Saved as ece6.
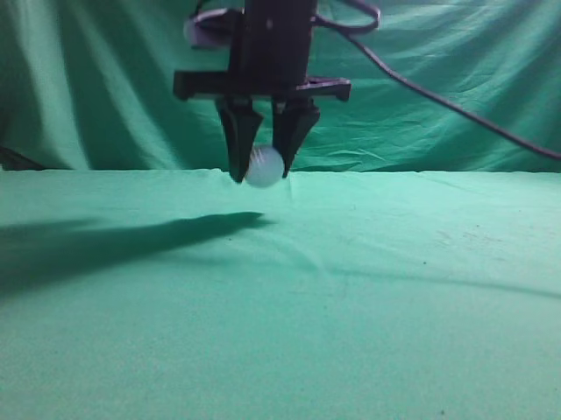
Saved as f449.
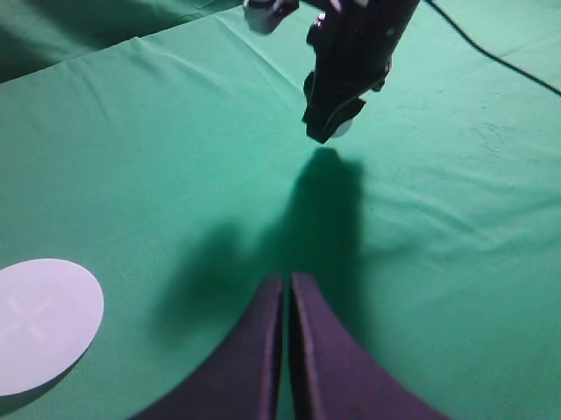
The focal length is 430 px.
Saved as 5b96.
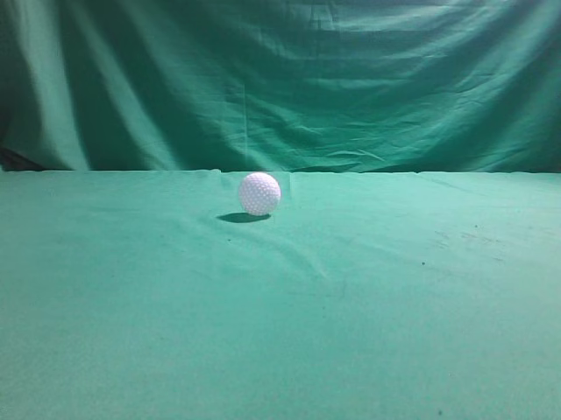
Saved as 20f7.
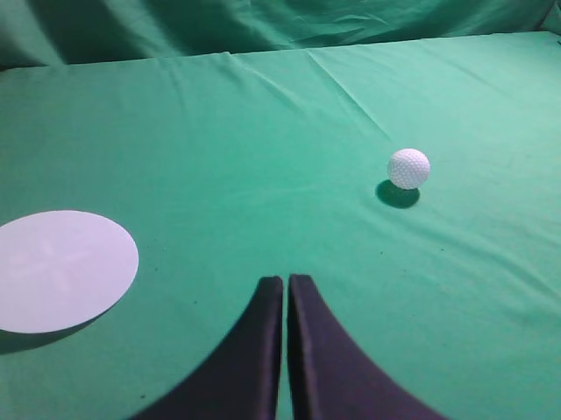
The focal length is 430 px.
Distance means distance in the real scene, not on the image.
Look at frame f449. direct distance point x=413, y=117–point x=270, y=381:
0.459 m
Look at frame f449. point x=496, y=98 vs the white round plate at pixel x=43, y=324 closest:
The white round plate at pixel x=43, y=324
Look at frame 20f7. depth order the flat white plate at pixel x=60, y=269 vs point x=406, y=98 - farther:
Point x=406, y=98
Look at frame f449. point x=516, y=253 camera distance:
0.363 m
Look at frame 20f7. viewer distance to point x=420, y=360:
0.286 m
